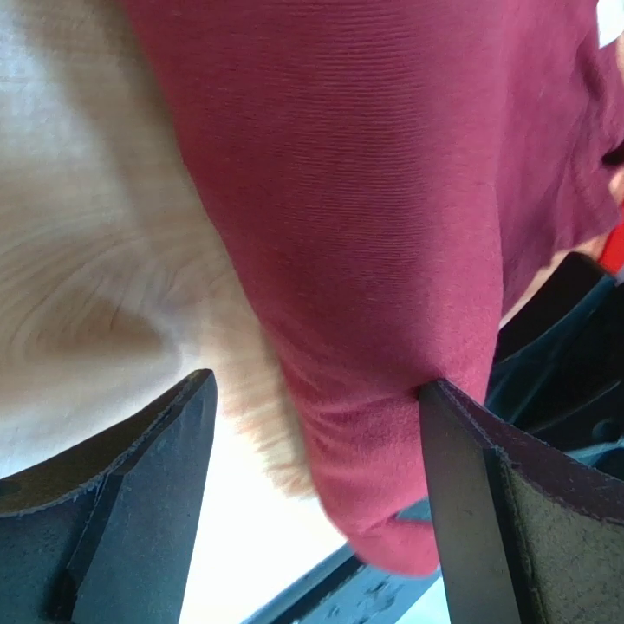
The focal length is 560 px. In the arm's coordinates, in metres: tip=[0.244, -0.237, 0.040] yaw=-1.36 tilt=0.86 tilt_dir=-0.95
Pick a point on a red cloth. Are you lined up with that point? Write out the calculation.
Red cloth: pixel (406, 128)
Where the gripper would land, going straight down: (304, 381)
Gap right in the image ~ 0.008 m
Gap up in the image ~ 0.069 m
Image right, in the arm's axes = (cos(yaw), sin(yaw)) = (cos(-1.36), sin(-1.36)) = (0.209, -0.978)
Image up, in the arm's axes = (-sin(yaw), cos(yaw)) = (0.978, 0.209)
Move = gap right * image right + gap up * image up = 0.008 * (0.209, -0.978) + 0.069 * (0.978, 0.209) = (0.069, 0.007) m
Target = tip + move = (0.244, -0.237) + (0.069, 0.007) = (0.313, -0.230) m
Length of the move = sqrt(0.069**2 + 0.007**2) = 0.069 m
Lined up (within 0.02 m)? 0.069 >= 0.02, so no
